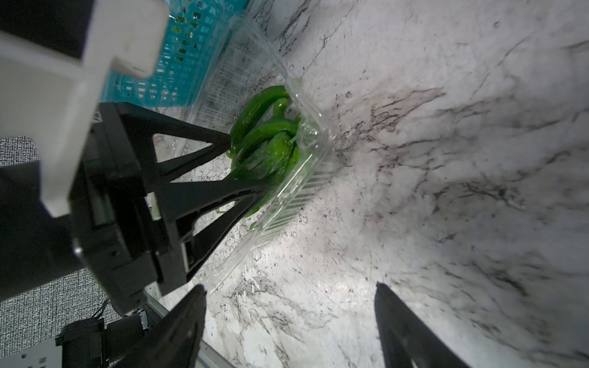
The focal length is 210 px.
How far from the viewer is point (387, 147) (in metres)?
0.132

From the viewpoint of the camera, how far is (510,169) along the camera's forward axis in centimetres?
9.7

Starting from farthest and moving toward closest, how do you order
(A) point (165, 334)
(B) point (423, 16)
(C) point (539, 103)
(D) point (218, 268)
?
1. (D) point (218, 268)
2. (B) point (423, 16)
3. (C) point (539, 103)
4. (A) point (165, 334)

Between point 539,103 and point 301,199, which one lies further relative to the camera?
point 301,199

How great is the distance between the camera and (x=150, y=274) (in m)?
0.110

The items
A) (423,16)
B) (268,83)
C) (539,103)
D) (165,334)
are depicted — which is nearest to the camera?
(165,334)

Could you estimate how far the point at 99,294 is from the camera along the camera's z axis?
0.621 meters

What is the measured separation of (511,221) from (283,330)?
17.5 centimetres

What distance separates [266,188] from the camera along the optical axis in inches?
6.20

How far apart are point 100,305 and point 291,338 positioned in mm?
743

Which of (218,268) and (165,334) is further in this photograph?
(218,268)

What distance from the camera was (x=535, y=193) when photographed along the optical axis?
0.303 feet

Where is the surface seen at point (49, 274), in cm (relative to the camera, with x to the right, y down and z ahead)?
(-10.9, 3.7, 9.3)

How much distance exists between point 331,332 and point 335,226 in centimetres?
7.1

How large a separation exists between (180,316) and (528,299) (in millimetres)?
139

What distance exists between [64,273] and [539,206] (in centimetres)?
21.1

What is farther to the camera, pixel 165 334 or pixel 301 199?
pixel 301 199

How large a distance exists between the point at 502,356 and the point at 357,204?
3.51 inches

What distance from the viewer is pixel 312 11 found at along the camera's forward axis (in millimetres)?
171

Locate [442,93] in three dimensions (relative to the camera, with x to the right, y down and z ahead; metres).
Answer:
(0.078, -0.045, 0.113)

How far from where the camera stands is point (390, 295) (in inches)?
3.52

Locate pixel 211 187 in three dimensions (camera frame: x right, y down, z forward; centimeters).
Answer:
(-5.3, 0.2, 13.3)

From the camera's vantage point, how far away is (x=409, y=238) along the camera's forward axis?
124 millimetres
